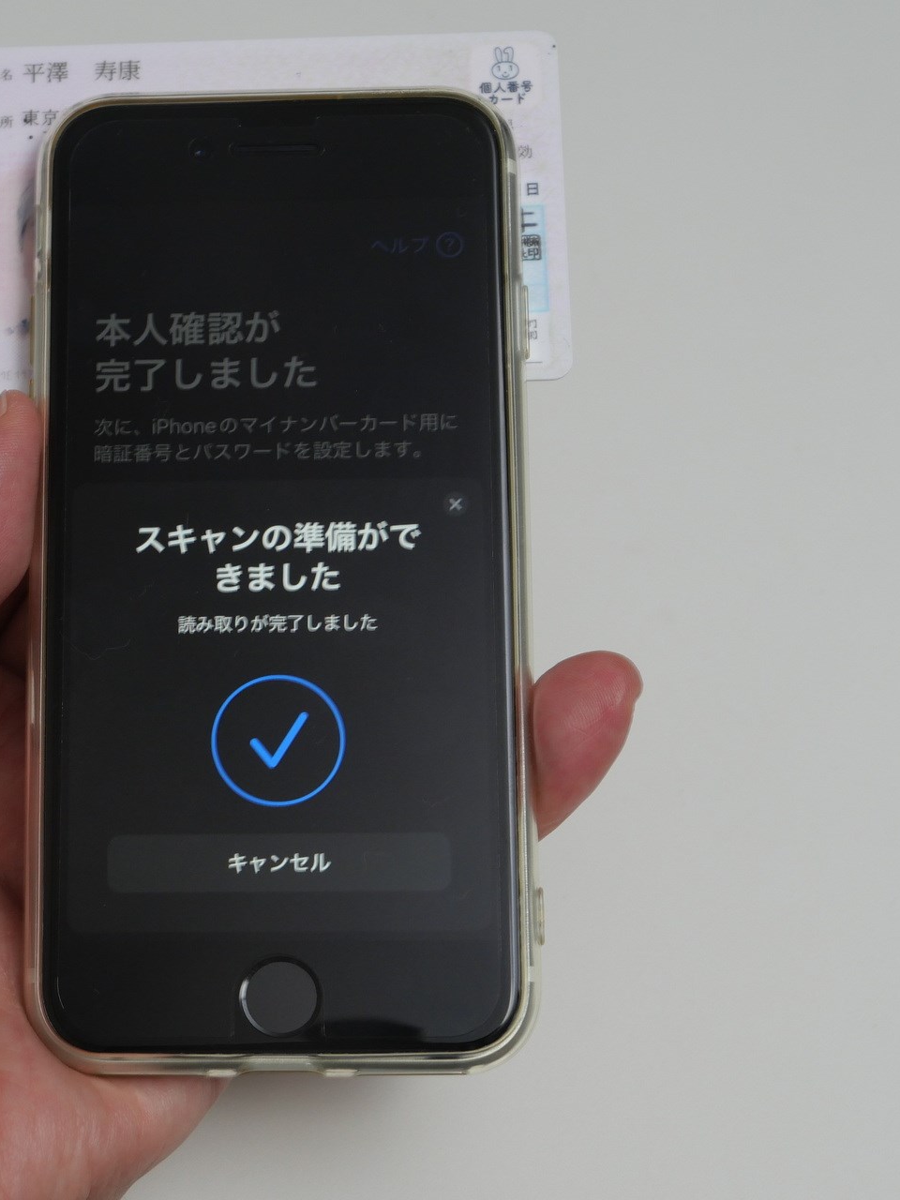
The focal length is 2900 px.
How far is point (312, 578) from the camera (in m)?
0.398
